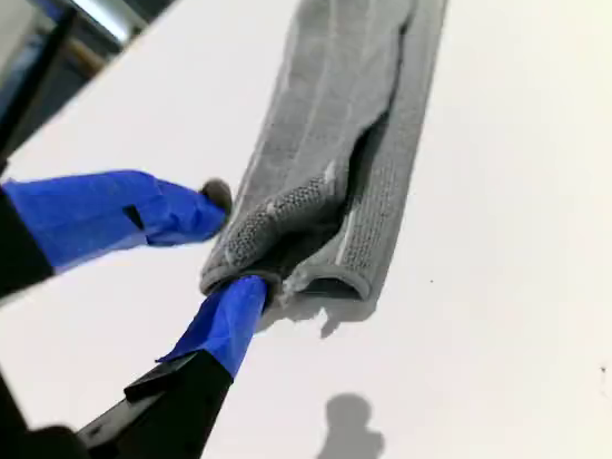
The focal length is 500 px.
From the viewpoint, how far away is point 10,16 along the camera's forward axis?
2.082m

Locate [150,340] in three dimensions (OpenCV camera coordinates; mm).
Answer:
(-85, 60, 273)

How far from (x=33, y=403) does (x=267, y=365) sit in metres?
0.200

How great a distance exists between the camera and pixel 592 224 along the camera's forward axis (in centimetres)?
15.7

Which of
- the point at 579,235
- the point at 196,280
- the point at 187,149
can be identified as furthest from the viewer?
the point at 187,149

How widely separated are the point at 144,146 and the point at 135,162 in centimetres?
1.7

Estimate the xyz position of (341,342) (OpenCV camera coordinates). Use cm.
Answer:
(1.4, 4.4, 19.5)

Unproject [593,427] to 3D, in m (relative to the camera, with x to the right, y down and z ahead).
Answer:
(0.073, 0.050, 0.130)

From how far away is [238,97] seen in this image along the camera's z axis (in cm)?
36.1

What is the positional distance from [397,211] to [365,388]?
0.229 ft

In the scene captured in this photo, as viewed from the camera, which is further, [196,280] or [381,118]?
[196,280]

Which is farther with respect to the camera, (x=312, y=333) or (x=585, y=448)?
(x=312, y=333)

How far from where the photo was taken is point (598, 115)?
0.571 ft

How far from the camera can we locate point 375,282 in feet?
0.650

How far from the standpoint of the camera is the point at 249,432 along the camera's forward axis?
20.0cm

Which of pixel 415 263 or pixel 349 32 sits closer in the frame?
pixel 415 263

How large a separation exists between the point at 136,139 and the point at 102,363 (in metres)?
0.230

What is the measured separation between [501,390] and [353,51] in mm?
186

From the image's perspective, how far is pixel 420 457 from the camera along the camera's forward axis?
0.154 m

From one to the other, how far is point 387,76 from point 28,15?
7.959 ft

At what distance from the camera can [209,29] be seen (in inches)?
18.38

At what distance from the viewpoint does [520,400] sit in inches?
5.69

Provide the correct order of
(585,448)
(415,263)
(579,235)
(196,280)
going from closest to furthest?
(585,448) → (579,235) → (415,263) → (196,280)
